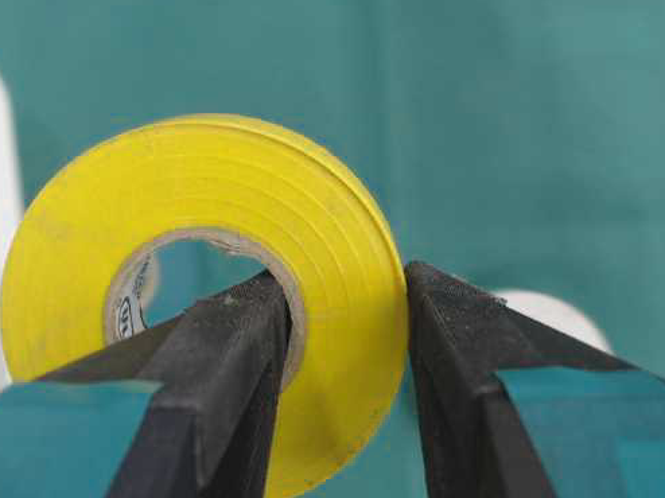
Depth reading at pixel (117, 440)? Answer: 3.2 inches
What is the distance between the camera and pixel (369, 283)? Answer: 5.8 inches
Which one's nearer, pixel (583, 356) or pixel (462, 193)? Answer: pixel (583, 356)
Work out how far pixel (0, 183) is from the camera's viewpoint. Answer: 12.9 inches
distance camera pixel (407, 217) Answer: 14.7 inches
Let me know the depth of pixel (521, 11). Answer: 14.7 inches
